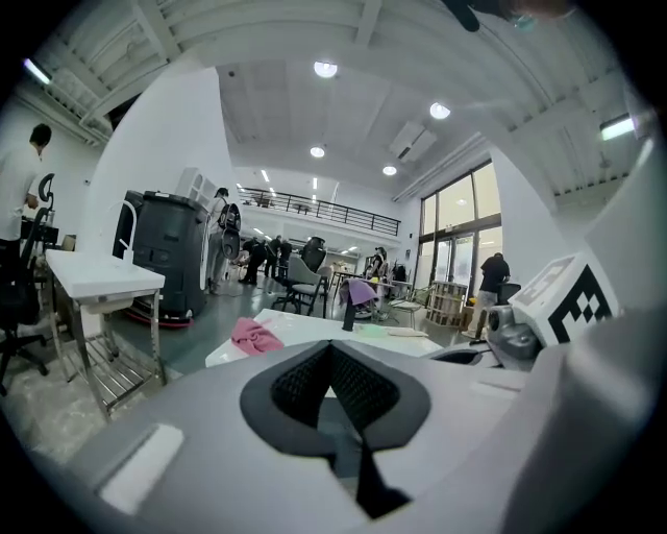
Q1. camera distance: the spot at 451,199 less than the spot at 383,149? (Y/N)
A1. Y

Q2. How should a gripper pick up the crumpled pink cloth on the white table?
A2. Pinch a raised fold and lift gently.

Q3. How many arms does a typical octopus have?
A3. A typical octopus has eight arms.

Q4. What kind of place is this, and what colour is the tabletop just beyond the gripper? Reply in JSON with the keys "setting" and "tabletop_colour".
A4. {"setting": "large indoor workshop or lab", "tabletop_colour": "white"}

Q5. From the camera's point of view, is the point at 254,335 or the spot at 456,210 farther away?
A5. The spot at 456,210

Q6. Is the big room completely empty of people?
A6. No, several people are standing around in the room.

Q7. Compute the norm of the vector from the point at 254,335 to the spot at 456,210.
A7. About 19.7 feet

